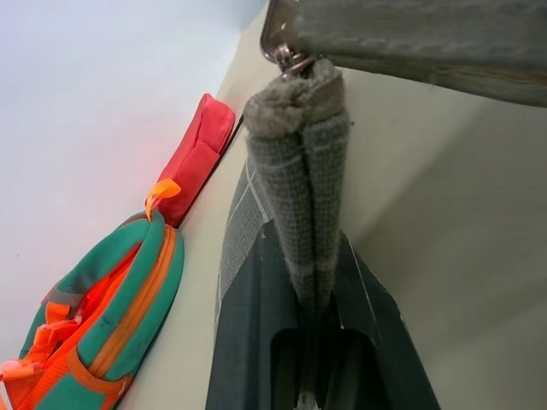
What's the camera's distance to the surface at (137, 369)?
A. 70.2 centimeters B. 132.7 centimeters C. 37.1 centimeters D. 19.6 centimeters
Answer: C
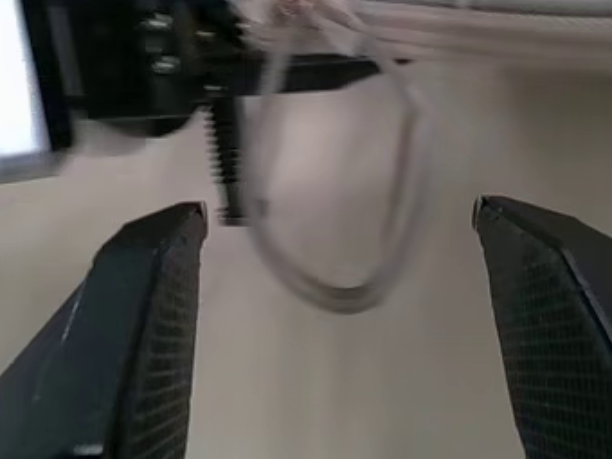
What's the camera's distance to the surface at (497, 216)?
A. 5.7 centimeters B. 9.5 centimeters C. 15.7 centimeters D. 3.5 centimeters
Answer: B
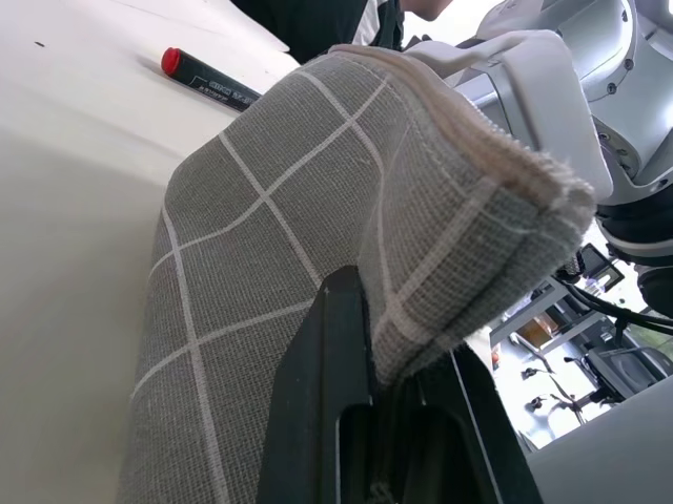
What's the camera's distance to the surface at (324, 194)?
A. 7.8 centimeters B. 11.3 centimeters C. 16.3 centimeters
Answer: B
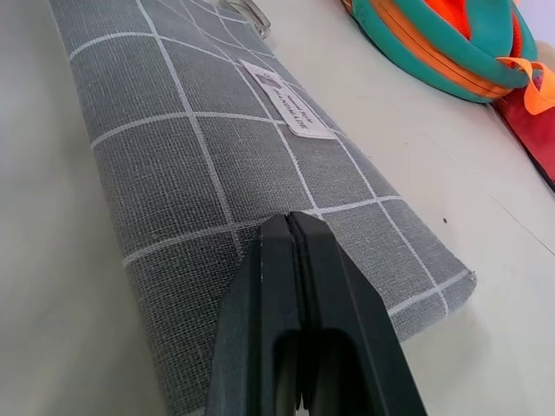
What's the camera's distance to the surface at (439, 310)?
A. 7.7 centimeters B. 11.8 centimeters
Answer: B
